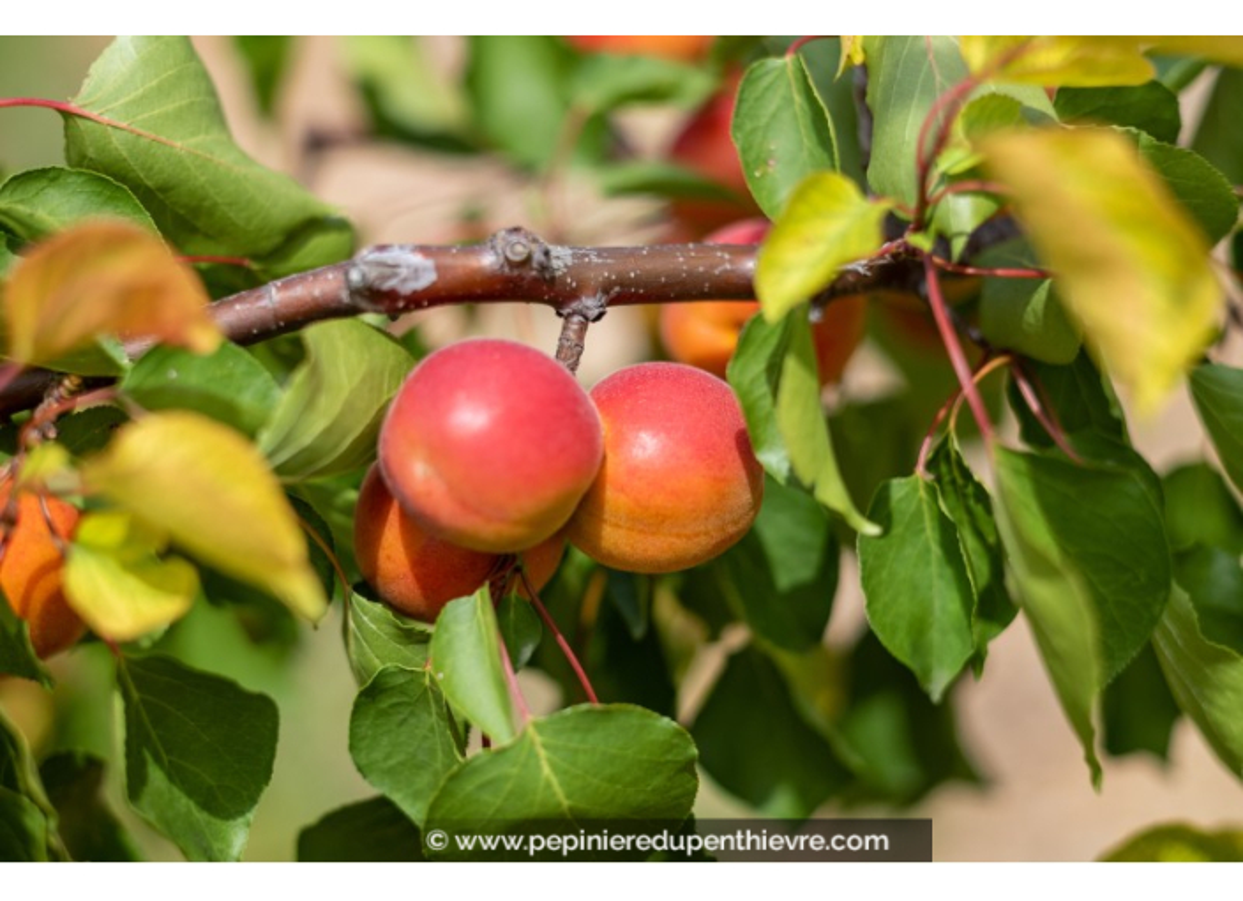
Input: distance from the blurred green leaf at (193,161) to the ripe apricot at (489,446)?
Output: Estimated: 138 millimetres.
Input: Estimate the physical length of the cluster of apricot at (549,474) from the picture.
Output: I'd put the cluster of apricot at (549,474) at 88 millimetres.
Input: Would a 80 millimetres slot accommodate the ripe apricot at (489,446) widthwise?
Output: Yes
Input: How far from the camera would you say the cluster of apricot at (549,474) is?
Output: 420 millimetres from the camera.
